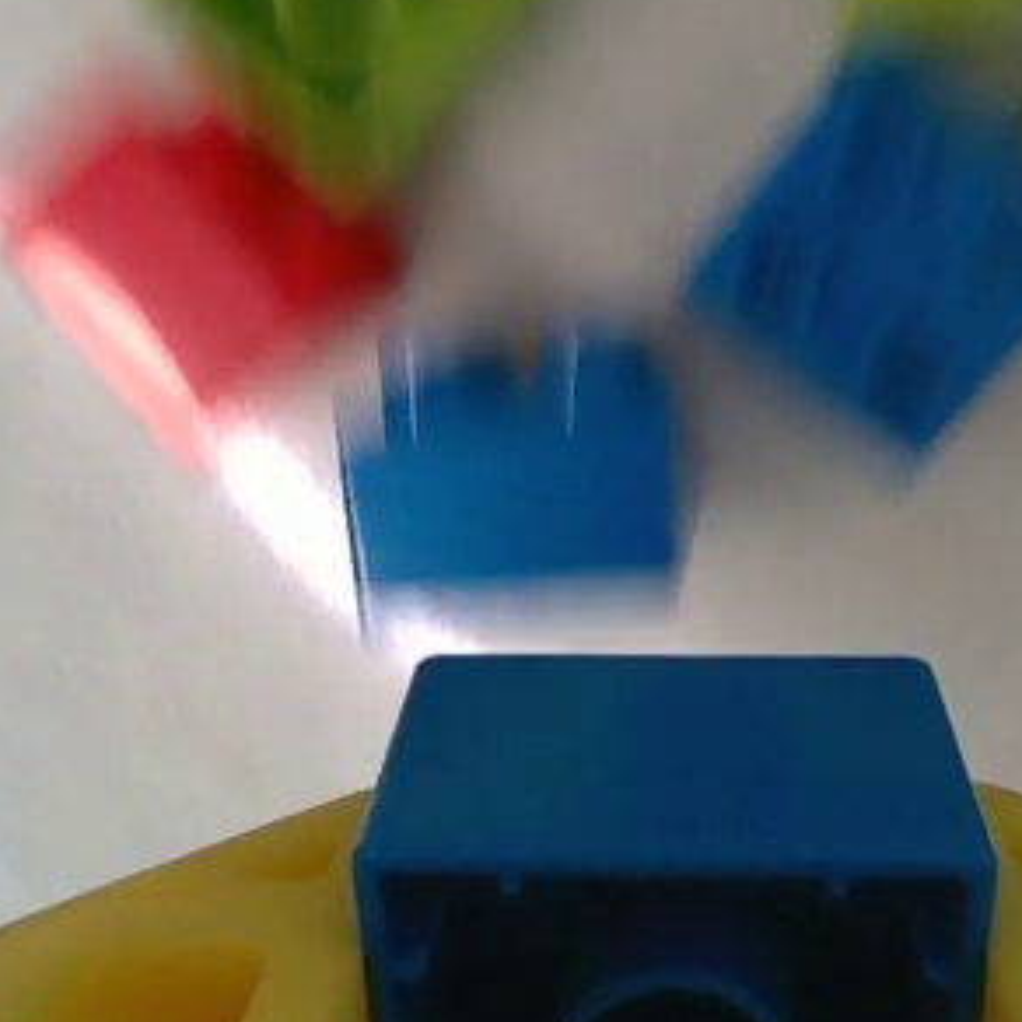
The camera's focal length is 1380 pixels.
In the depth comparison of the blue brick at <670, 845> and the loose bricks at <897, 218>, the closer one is the blue brick.
